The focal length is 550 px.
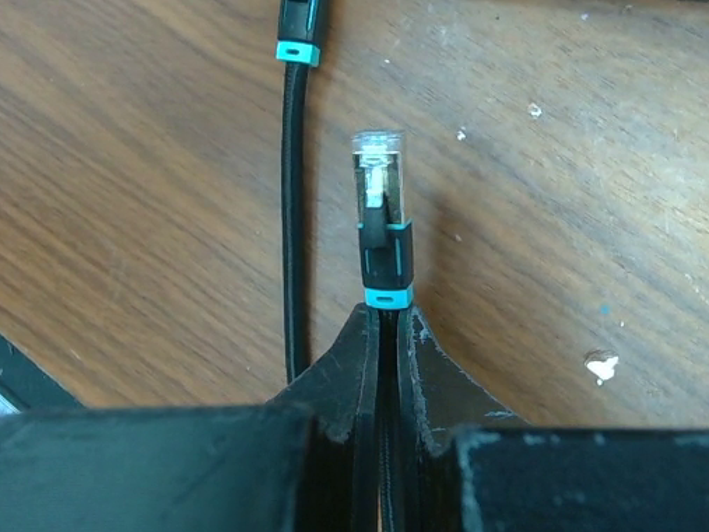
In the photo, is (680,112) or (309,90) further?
(309,90)

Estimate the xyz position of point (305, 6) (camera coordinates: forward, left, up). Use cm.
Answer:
(15.4, 1.4, 7.3)

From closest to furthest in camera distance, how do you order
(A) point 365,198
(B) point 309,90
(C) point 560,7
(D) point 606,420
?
(D) point 606,420 < (A) point 365,198 < (C) point 560,7 < (B) point 309,90

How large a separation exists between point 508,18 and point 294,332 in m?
0.114

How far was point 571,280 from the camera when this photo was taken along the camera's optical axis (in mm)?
155

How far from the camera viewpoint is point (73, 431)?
35 millimetres

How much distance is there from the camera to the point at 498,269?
161mm

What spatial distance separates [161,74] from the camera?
0.611 feet

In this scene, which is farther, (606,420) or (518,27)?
(518,27)

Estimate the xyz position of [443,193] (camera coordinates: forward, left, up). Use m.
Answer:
(0.163, -0.027, 0.022)

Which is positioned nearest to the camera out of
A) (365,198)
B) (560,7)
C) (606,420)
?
(606,420)

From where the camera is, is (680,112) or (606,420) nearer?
(606,420)

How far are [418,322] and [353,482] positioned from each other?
0.075 metres

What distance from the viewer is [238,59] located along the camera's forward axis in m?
0.178

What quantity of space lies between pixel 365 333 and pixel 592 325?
0.247ft

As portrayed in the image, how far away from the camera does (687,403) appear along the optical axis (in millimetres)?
150

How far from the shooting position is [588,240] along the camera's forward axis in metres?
0.153

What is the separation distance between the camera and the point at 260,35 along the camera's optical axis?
0.175 metres

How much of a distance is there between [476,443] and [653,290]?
139 mm

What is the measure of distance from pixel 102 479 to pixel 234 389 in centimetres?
16.3

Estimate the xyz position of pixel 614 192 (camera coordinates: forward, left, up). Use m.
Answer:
(0.149, -0.073, 0.021)

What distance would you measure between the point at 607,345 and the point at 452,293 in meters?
0.047

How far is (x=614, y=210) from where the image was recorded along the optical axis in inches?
5.90
